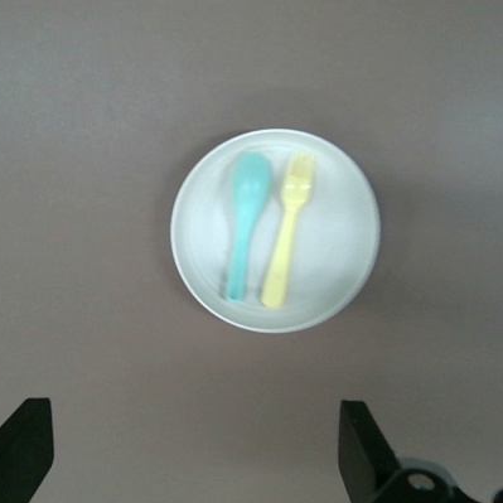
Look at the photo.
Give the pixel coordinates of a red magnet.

No red magnet in view, so I can't say.

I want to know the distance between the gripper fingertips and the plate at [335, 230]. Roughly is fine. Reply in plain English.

From the fingertips, the distance to the plate at [335, 230] comes to 34cm.

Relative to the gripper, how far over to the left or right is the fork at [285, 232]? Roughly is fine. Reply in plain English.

I need to move sideways to line up with the fork at [285, 232], and the move is 7cm to the right.

